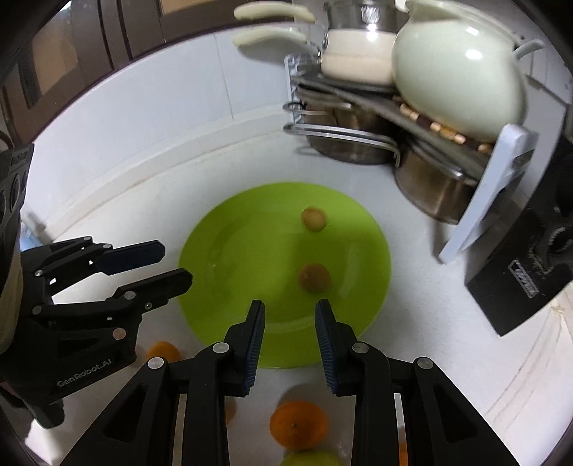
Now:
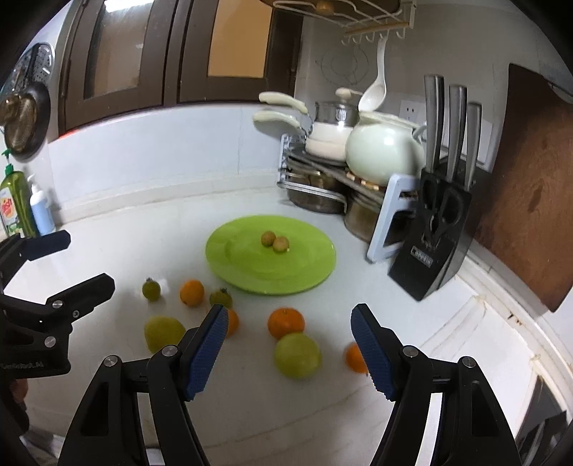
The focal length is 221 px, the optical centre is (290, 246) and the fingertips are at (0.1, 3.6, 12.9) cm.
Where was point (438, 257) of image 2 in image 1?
[547, 290]
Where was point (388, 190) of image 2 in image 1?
[496, 158]
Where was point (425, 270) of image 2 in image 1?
[522, 296]
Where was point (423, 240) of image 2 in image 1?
[531, 253]
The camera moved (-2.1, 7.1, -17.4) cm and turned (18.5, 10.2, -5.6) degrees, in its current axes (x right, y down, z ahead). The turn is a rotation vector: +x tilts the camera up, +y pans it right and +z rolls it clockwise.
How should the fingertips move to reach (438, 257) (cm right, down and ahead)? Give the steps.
Match in image 1: (547, 290)
Lens distortion: too large to triangulate
Depth by eye ≈ 27.4 cm
Right of the camera ≈ 22.1 cm
Down from the camera ≈ 1.7 cm
Offset = (right, down, depth) - fingertips = (22.1, 1.7, 27.4) - (0.1, 3.6, 12.9) = (22.0, -1.9, 14.5) cm
Would the fingertips close on that exact spot? no
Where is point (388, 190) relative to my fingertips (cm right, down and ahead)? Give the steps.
Match in image 1: (496, 158)
Lens distortion: too large to triangulate
Depth by eye ≈ 30.2 cm
Right of the camera ≈ 14.8 cm
Down from the camera ≈ -8.3 cm
Offset = (right, down, depth) - fingertips = (14.8, -8.3, 30.2) - (0.1, 3.6, 12.9) = (14.7, -11.9, 17.3) cm
Would the fingertips close on that exact spot? no
